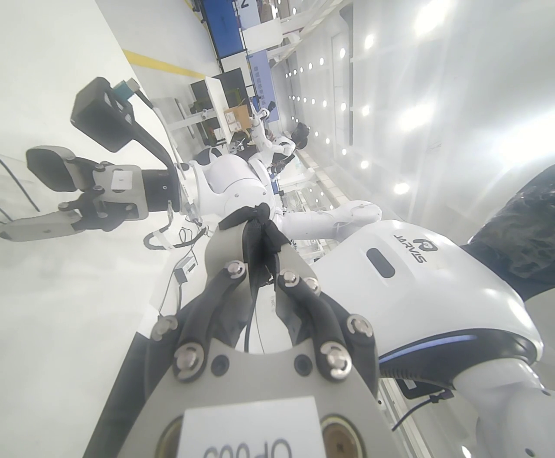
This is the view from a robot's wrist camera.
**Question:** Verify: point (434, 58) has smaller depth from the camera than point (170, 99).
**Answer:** no

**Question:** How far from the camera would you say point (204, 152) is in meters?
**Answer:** roughly 2.40m

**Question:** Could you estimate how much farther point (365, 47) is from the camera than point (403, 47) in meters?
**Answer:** roughly 0.71m

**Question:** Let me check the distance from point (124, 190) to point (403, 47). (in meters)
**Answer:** roughly 5.30m

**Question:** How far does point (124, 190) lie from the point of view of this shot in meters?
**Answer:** roughly 0.23m

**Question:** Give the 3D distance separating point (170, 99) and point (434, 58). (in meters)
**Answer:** roughly 4.14m

